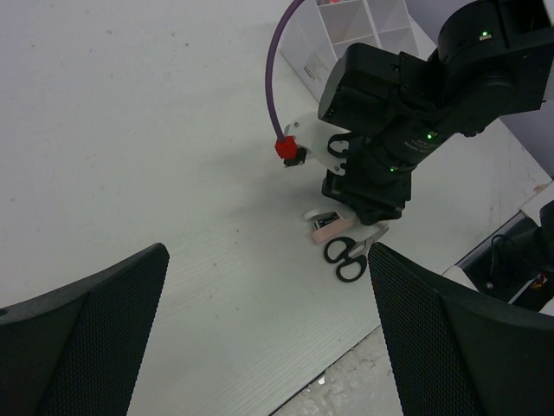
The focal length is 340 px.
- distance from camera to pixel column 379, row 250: 13.7 cm
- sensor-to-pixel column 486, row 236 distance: 53.4 cm
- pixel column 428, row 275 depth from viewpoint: 10.6 cm
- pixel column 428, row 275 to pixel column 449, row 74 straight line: 19.3 cm
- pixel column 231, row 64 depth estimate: 52.5 cm
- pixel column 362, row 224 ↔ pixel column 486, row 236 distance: 22.8 cm
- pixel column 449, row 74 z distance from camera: 23.9 cm
